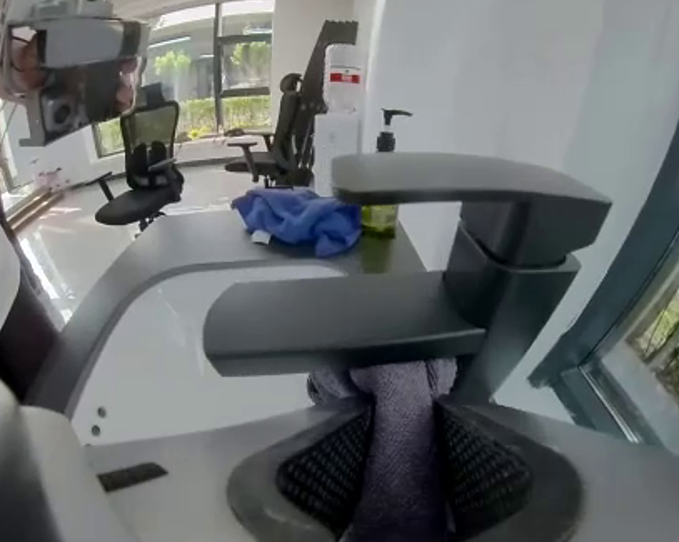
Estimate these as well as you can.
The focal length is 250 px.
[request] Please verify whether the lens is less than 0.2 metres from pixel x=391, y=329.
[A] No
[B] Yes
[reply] B
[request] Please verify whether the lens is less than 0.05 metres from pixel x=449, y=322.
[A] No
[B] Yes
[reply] A
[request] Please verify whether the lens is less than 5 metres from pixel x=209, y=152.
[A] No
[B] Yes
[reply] B
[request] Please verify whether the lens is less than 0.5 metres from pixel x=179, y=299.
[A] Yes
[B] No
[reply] A
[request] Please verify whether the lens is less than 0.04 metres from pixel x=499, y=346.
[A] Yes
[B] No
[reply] B
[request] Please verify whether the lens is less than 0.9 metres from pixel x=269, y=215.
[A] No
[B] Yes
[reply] B
